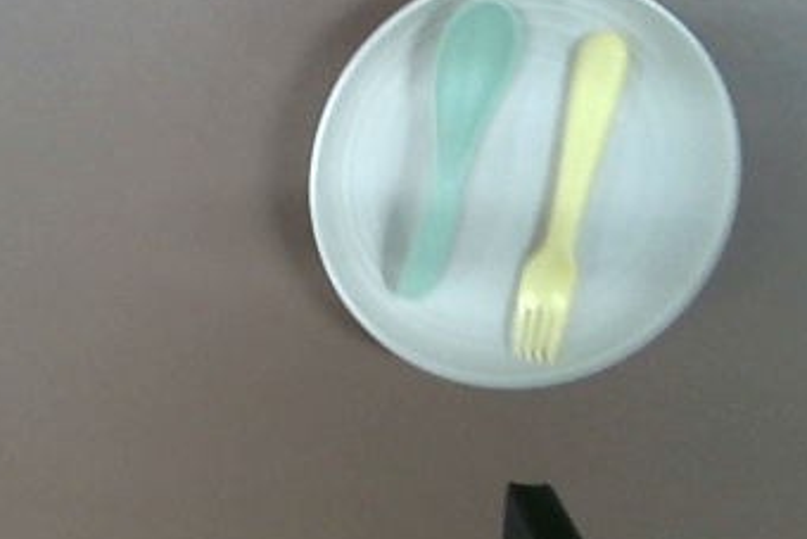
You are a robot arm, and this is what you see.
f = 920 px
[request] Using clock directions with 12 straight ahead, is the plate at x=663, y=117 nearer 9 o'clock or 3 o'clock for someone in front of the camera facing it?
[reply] 9 o'clock
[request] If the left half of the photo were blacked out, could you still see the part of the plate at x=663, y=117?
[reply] Yes
